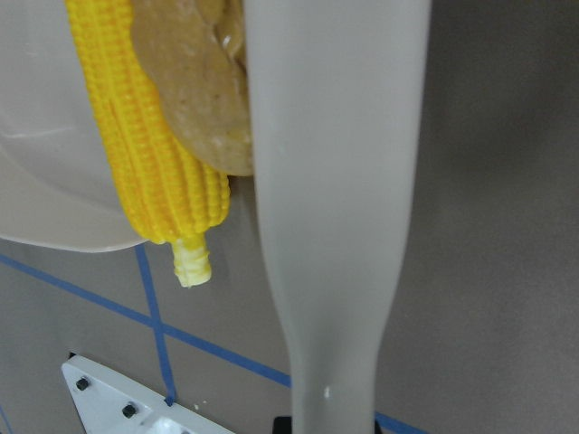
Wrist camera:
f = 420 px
### depth of point x=384, y=294
108mm

### What depth would a depth sensor at the camera report for point x=347, y=87?
90mm

### From the camera, how far is point x=519, y=70?
134mm

### Looking at this photo, what's the depth of point x=232, y=14?
117mm

